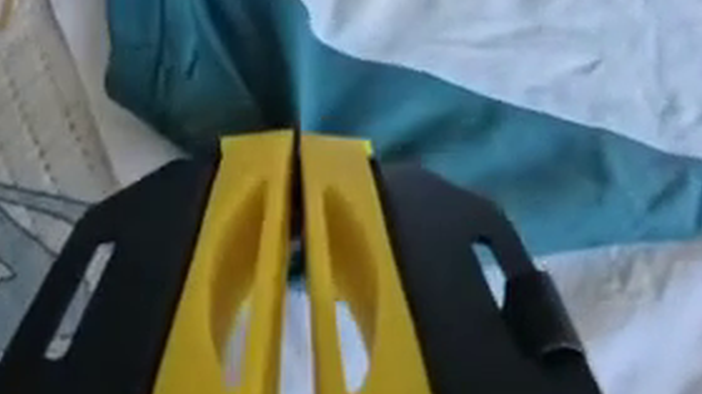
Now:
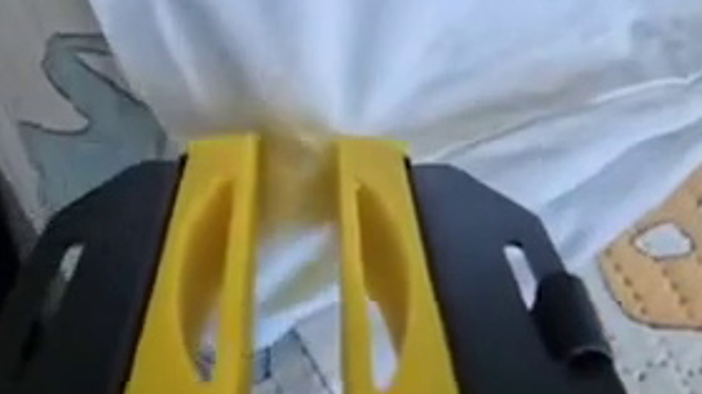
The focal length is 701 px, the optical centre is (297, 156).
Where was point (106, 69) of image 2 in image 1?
[33, 226]
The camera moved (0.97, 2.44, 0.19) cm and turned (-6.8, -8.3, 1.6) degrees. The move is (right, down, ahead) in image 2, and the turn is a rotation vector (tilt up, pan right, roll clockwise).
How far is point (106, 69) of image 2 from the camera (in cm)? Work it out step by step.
Match in image 1: (33, 226)
Lens distortion: too large to triangulate
Estimated depth: about 22.4 cm
